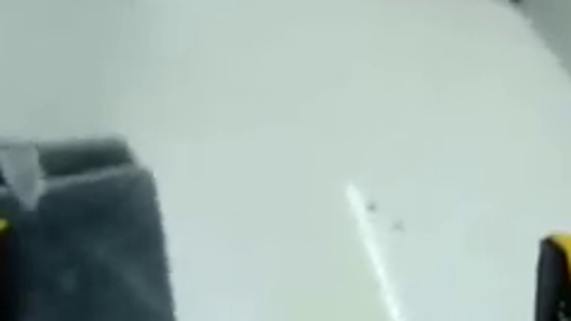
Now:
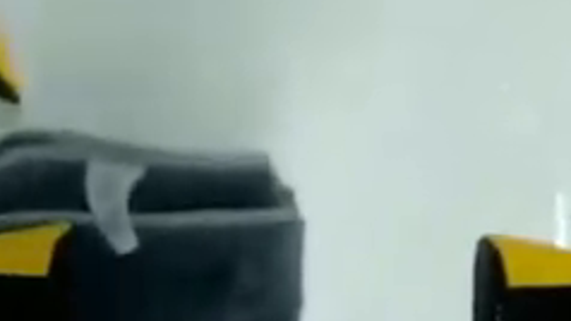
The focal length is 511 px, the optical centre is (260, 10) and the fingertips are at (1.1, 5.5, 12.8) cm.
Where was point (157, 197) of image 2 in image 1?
[51, 168]
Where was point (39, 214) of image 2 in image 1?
out of view
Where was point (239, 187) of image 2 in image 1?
[108, 156]
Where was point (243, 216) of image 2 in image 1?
[116, 170]
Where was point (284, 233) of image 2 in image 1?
[144, 181]
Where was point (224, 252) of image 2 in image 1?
[104, 199]
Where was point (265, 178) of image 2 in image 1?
[124, 150]
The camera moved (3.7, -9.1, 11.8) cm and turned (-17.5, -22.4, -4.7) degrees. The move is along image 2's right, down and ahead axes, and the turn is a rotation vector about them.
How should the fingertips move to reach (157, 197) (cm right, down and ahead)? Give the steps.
Same point in image 1: (51, 168)
Lens distortion: noticeable, but triangulation still works here
Corrected for the turn = (51, 168) rotated by (17.5, 22.4, 4.7) degrees = (262, -8)
Disparity in y = -8 - 197 = -205 px
Pixels from centre = -8 - 10 = -18 px
Depth = (focal length × move down - pixels from centre × move ahead) / disparity = (511 × (-9.1) - (-18) × 11.8) / (-205) = (-4650.1 - (-212.4)) / (-205) = -4437.7 / (-205) = 21.6 cm
Right of the camera ≈ -4.7 cm
Down from the camera ≈ 8.5 cm
Offset = (right, down, depth) - fingertips = (-4.7, 8.5, 21.6) - (1.1, 5.5, 12.8) = (-5.8, 3.0, 8.8) cm
If I closed now, would that point be between the fingertips? no
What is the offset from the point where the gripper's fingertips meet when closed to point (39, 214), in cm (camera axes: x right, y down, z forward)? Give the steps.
Same point in image 1: out of view, so can't triangulate
Depth ≈ 21.7 cm
Right of the camera ≈ -10.7 cm
Down from the camera ≈ 9.9 cm
Offset = (right, down, depth) - fingertips = (-10.7, 9.9, 21.7) - (1.1, 5.5, 12.8) = (-11.8, 4.4, 8.9) cm
If I closed now, would that point be between the fingertips? no
